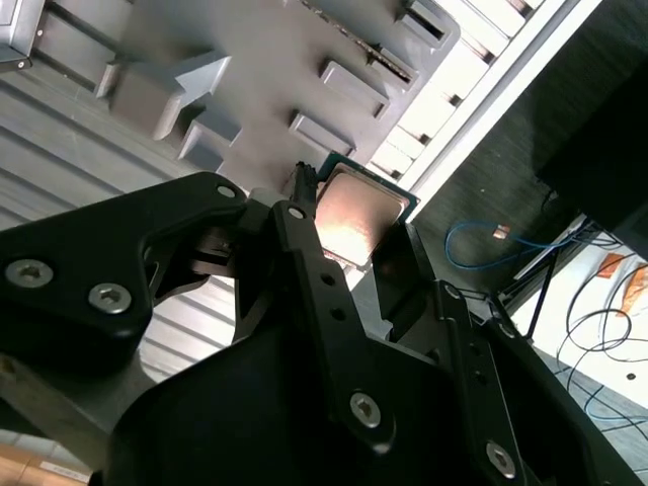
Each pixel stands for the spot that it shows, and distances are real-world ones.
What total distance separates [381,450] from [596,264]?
59.18 inches

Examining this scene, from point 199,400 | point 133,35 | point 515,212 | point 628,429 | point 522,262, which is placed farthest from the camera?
point 628,429

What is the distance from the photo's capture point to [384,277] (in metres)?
0.148

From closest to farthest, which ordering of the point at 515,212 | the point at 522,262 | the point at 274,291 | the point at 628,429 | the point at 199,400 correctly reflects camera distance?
the point at 199,400
the point at 274,291
the point at 515,212
the point at 522,262
the point at 628,429

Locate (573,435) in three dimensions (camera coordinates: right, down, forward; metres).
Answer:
(0.054, 0.042, 0.085)

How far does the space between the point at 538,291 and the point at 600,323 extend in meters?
0.352

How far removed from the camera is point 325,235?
154 millimetres

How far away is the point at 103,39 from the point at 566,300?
1.492 meters

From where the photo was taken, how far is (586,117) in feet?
3.868

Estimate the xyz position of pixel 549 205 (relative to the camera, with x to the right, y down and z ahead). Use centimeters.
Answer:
(74.8, -11.5, 131.5)

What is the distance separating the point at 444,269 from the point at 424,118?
1.193 m

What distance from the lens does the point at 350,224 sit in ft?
0.498

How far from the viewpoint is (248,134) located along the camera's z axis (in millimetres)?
342

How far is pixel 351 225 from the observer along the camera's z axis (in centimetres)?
15.2

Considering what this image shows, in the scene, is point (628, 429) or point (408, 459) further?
point (628, 429)

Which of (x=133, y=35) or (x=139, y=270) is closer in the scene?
(x=139, y=270)

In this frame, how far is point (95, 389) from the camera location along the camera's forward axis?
0.211 feet

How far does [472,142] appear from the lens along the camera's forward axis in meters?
0.352

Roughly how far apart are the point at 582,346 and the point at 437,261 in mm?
640

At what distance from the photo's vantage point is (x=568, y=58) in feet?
3.577

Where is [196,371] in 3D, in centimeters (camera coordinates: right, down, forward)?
(-2.1, 2.2, 6.6)

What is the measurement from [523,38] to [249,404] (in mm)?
353

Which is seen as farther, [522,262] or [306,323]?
[522,262]
